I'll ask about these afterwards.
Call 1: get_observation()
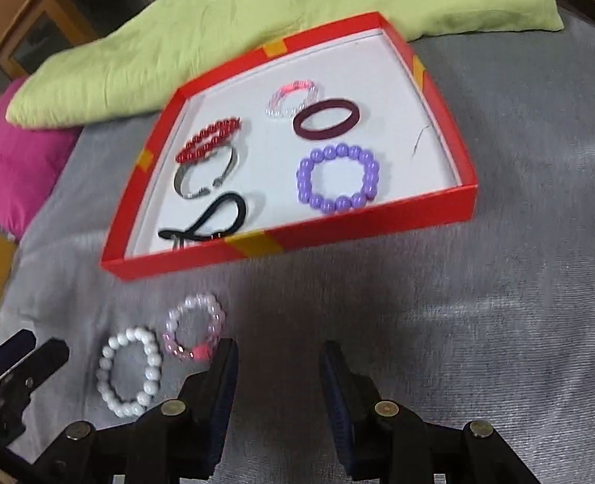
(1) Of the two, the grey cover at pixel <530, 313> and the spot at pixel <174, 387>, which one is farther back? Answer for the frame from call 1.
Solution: the spot at pixel <174, 387>
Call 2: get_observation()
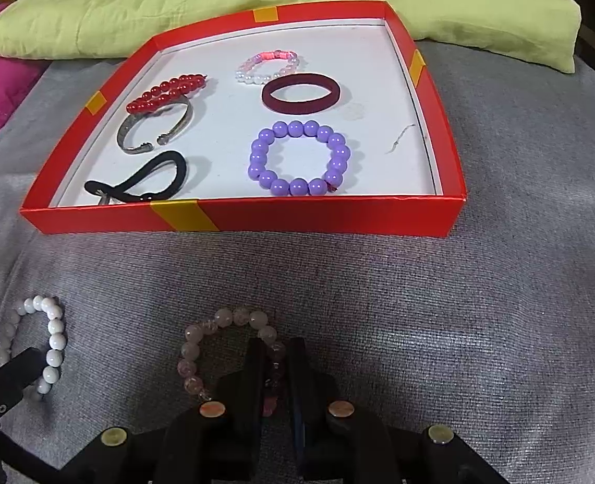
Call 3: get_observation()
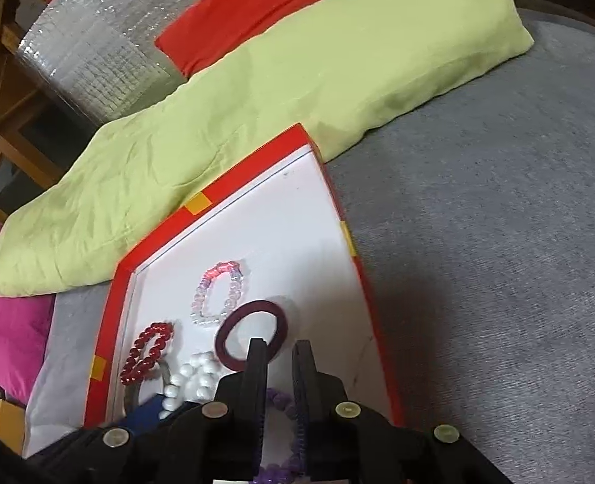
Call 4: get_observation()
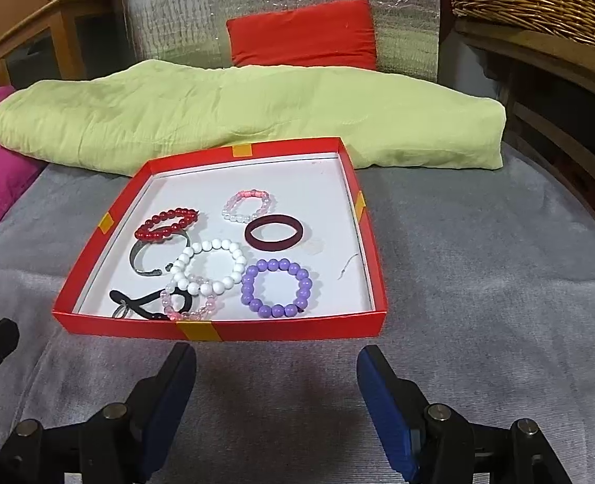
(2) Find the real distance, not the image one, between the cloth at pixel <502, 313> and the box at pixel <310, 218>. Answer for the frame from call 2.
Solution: 9.7 centimetres
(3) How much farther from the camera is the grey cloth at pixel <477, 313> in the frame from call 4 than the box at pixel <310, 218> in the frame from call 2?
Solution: 8.7 centimetres
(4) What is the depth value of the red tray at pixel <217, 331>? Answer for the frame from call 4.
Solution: 20.3 centimetres
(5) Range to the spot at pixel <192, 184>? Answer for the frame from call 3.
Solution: 30.9 centimetres
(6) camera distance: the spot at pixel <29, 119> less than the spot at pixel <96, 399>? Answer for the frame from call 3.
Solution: no
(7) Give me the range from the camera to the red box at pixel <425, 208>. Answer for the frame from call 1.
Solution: 15.2 centimetres
